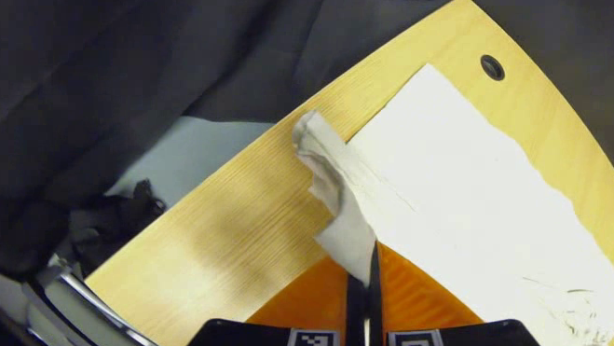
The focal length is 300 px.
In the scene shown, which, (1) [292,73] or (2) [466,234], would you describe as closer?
(2) [466,234]

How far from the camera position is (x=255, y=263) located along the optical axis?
0.284 metres

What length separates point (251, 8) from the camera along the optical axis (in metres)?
0.505

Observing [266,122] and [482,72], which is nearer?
[482,72]

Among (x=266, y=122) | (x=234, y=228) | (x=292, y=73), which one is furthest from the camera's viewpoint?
(x=266, y=122)

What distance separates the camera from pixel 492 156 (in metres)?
0.358

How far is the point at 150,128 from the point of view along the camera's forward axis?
784 millimetres

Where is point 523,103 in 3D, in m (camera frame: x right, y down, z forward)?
(0.363, -0.120, 0.394)

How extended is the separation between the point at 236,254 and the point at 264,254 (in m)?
0.028

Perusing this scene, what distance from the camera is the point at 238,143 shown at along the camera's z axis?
1.066 meters

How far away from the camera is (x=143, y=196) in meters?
0.881

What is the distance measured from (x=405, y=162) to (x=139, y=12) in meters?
0.499

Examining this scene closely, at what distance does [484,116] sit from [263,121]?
0.825 metres

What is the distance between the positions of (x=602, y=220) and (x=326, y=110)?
0.599 metres

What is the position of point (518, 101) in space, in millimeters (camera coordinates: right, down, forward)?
(351, -125, 392)

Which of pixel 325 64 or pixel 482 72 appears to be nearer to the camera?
pixel 482 72

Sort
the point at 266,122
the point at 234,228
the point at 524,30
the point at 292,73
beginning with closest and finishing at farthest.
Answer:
the point at 234,228
the point at 524,30
the point at 292,73
the point at 266,122

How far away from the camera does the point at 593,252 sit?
0.336 m

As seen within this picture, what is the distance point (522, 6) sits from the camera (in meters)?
0.349

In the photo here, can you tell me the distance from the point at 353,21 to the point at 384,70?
0.233 meters

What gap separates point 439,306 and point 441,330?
2.0 cm

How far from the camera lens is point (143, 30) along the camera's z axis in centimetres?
42.6

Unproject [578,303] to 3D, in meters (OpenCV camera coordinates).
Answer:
(0.437, 0.300, 0.309)
